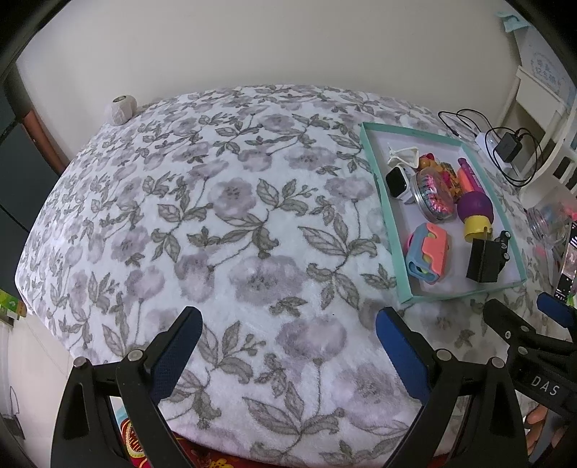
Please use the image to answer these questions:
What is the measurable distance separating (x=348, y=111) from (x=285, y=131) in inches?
5.98

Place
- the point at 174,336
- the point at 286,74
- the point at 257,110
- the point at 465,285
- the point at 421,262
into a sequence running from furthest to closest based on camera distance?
the point at 286,74 → the point at 257,110 → the point at 465,285 → the point at 421,262 → the point at 174,336

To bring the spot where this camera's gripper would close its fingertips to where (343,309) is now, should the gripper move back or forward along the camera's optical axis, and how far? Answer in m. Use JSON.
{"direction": "forward", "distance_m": 0.084}

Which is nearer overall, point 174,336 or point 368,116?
point 174,336

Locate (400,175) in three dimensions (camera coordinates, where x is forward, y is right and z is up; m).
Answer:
(0.250, 0.146, 0.093)

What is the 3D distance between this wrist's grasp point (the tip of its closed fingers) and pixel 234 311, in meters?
0.109

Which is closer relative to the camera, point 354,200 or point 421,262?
point 421,262

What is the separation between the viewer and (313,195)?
28.4cm

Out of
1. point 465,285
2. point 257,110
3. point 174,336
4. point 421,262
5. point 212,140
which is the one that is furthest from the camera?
point 257,110

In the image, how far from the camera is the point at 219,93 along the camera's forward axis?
471mm

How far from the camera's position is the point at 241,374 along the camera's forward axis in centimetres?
18.9

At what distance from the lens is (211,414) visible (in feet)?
0.548

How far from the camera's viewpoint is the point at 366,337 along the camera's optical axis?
200 millimetres

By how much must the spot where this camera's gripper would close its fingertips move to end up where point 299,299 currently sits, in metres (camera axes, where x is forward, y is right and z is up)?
(0.092, 0.012, -0.018)

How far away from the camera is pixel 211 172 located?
0.314 m

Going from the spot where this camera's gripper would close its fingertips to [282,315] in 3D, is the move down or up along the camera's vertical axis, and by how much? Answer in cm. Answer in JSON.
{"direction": "down", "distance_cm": 3.4}

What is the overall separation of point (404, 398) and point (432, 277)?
0.127 meters

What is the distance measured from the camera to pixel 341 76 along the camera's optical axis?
1.425 ft

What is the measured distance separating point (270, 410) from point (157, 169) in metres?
0.407

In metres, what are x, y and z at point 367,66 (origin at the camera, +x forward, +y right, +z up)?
(0.395, 0.203, 0.461)

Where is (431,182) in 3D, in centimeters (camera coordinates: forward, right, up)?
(21.7, 17.2, 7.8)

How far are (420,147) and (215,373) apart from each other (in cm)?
47.0

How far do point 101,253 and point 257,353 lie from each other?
0.948 ft

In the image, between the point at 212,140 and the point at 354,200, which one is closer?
the point at 354,200

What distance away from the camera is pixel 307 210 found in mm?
273

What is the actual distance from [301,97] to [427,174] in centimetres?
35.1

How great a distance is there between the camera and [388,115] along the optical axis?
372mm
